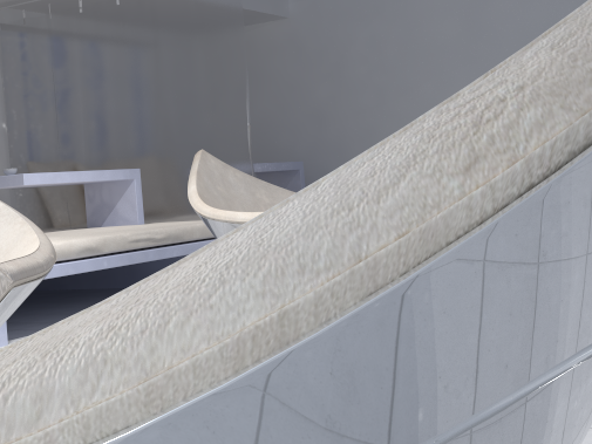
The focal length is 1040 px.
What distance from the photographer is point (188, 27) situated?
20.7 feet

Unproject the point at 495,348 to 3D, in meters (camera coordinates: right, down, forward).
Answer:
(0.08, 0.05, 0.45)

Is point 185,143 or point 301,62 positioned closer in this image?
point 185,143

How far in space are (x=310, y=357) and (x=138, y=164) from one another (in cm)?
630

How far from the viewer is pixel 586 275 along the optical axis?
48cm

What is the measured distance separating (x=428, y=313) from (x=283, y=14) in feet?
28.1

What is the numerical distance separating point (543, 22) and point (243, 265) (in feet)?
25.9

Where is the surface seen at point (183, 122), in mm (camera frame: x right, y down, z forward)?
(-697, -617, 6390)

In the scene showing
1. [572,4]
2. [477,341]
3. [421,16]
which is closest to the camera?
[477,341]

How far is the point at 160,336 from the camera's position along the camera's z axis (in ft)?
1.16

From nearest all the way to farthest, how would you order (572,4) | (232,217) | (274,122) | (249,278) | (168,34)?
(249,278) → (232,217) → (168,34) → (572,4) → (274,122)

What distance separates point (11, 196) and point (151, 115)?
1.39 m

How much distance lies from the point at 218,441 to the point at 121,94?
21.0 ft

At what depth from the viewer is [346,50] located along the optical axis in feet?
28.3

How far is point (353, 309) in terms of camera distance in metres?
0.37

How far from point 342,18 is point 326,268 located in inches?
333

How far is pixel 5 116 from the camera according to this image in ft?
23.5

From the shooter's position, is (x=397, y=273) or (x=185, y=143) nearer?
(x=397, y=273)

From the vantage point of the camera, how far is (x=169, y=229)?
17.7ft

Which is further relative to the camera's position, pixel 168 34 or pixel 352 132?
pixel 352 132

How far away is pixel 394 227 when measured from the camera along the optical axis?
0.38m

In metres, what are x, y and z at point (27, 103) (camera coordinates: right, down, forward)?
(-1.84, -0.81, 6.96)

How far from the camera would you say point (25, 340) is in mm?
377
